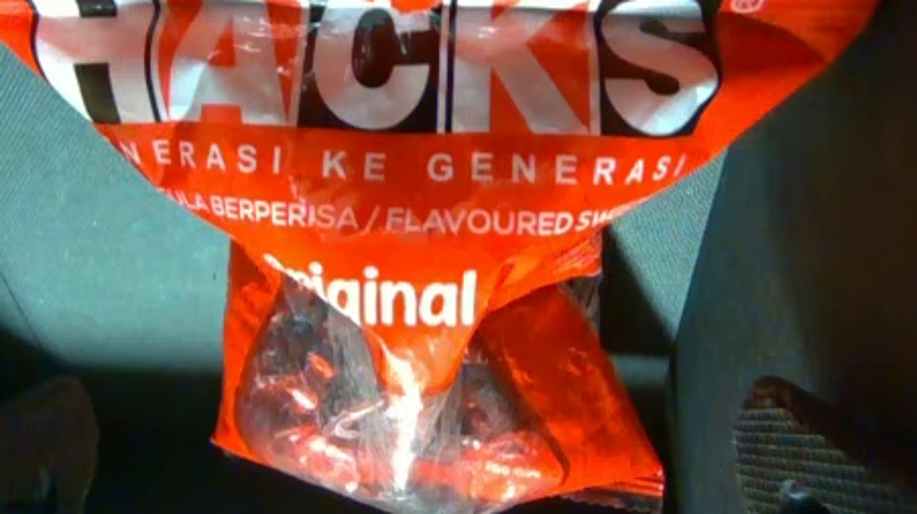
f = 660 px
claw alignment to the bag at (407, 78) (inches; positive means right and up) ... 0.0, 1.9
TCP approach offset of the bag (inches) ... 0.4
